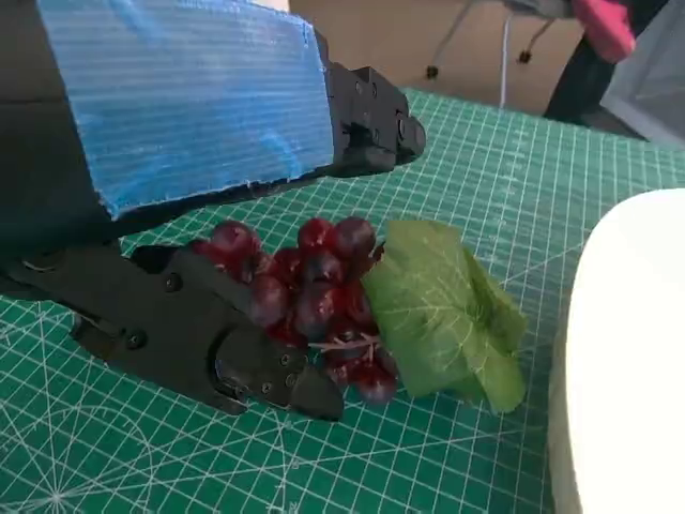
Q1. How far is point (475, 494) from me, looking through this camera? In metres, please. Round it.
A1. 0.16 m.

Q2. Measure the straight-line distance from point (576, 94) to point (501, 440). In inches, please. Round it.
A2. 64 in.

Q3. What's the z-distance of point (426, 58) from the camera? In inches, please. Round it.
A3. 72 in.

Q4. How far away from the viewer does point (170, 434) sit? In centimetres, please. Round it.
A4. 18 cm.

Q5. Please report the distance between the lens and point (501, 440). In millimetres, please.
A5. 177 mm.

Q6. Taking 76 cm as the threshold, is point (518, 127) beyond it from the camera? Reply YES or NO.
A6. NO.

